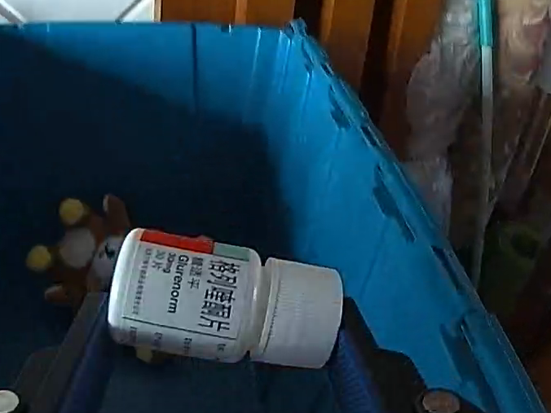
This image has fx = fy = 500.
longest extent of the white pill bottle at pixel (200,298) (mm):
50
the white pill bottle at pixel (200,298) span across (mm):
25
